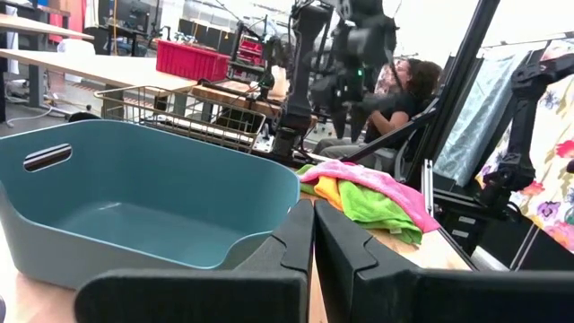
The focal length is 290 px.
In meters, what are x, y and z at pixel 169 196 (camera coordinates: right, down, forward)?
(-0.171, 0.046, 0.413)

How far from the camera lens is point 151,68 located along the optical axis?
2105mm

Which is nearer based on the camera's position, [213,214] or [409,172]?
[213,214]

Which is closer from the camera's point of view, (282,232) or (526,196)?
(282,232)

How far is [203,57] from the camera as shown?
2037 mm

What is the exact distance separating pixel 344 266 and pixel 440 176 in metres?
3.920

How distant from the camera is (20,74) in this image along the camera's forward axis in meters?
3.090

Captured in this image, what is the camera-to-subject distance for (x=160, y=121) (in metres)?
0.806

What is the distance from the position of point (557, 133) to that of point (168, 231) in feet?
9.260

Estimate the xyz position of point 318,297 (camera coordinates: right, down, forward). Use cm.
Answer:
(3.6, 16.3, 35.3)

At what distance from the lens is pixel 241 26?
3.444 m

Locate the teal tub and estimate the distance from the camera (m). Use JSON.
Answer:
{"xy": [134, 206], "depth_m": 0.414}

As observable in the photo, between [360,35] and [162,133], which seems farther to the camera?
[360,35]

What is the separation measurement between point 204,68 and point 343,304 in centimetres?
220.9

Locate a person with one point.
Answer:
[408, 89]

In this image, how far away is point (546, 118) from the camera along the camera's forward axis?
2.269 metres

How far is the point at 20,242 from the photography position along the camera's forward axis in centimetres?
24.5

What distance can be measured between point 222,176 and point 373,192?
327 millimetres

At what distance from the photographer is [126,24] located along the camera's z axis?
4.628 m
